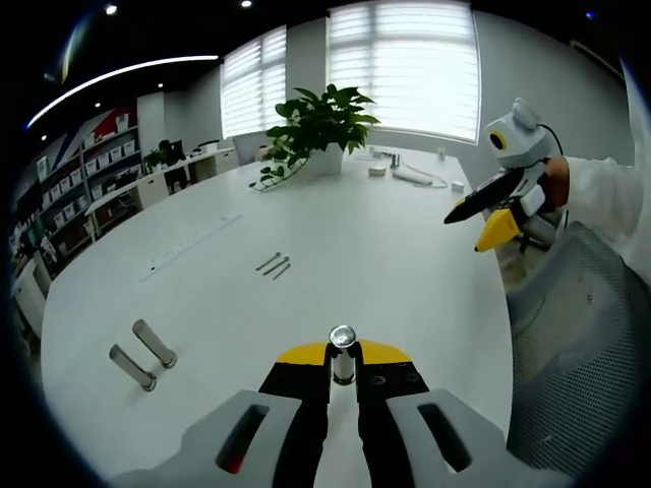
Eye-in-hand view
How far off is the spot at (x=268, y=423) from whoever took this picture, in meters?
About 0.045 m.
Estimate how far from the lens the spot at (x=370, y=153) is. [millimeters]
Estimated at 1320 mm.
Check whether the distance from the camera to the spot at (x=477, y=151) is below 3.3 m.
Yep.
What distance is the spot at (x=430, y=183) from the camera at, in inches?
Looks like 28.6 in.
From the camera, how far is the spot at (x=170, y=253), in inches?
Close to 13.9 in.
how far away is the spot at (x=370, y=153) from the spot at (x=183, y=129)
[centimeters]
Roughly 505.7 cm in a straight line.
